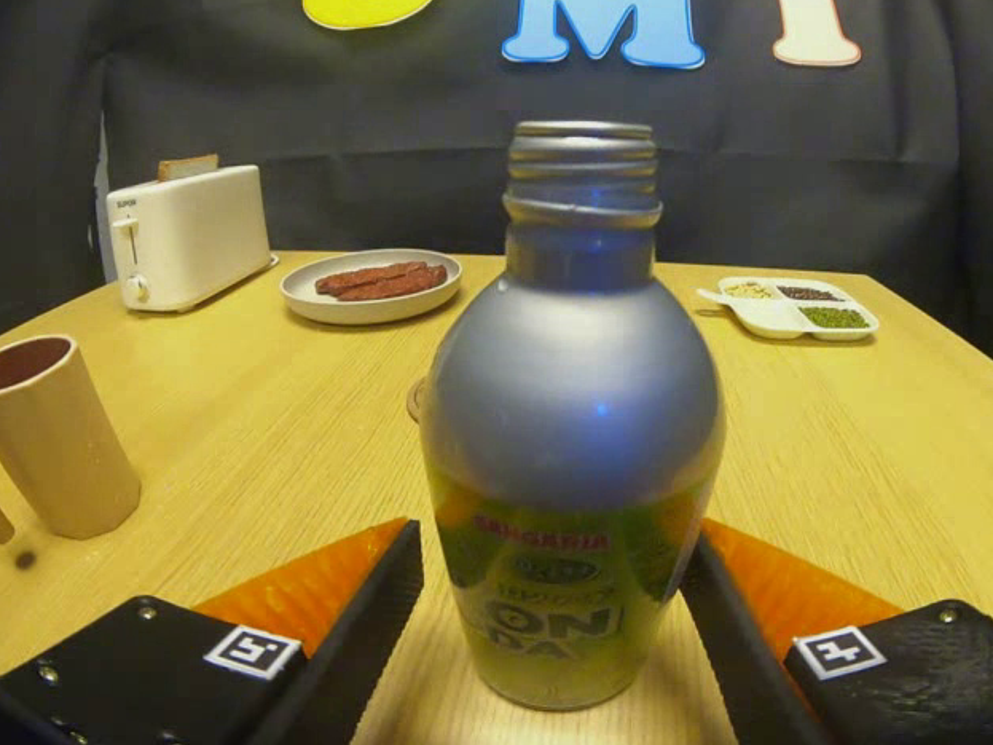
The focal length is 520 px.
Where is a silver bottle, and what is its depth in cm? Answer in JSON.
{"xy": [571, 415], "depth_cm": 8.2}
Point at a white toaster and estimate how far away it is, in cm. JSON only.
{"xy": [188, 235], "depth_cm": 50.2}
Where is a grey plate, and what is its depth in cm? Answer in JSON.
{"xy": [324, 307], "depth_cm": 44.3}
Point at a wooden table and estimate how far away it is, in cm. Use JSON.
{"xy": [930, 461], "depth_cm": 24.3}
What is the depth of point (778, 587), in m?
0.10
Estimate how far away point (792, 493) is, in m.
0.24
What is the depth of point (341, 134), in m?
0.81
